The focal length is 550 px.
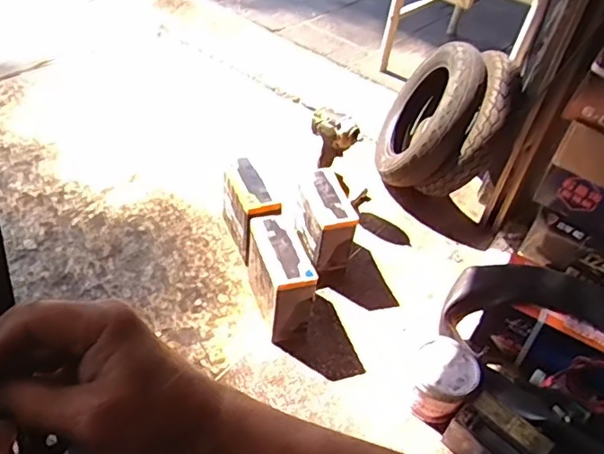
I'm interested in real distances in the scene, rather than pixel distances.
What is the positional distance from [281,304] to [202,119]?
79.5 centimetres

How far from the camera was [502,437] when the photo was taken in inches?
34.49

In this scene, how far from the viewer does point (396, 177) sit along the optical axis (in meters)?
1.359

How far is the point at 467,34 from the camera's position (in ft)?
6.911

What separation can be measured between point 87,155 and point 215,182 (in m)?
0.349

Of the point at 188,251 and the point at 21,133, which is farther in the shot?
the point at 21,133

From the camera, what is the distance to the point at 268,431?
11.84 inches

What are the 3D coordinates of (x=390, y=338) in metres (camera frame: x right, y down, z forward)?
(0.172, 0.216, 1.073)

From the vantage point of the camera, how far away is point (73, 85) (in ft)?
5.488

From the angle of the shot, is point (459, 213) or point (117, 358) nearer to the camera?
point (117, 358)

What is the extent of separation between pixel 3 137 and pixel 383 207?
0.990 m

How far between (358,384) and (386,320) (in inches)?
6.35

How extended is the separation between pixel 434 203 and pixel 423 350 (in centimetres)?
56.3

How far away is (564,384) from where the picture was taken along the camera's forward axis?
97.6cm

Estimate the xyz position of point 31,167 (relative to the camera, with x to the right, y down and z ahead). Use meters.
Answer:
(-0.663, -0.147, 1.352)

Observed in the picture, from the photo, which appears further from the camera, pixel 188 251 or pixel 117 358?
pixel 188 251

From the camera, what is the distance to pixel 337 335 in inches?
42.90

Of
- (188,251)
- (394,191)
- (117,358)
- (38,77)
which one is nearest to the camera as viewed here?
(117,358)

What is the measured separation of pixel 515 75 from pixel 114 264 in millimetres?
964

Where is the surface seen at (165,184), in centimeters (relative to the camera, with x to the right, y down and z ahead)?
(-33.7, -10.5, 136.2)

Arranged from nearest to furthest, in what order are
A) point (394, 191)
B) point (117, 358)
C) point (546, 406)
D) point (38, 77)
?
point (117, 358)
point (546, 406)
point (394, 191)
point (38, 77)

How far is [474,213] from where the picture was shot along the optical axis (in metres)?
1.407

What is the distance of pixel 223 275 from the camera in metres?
1.170
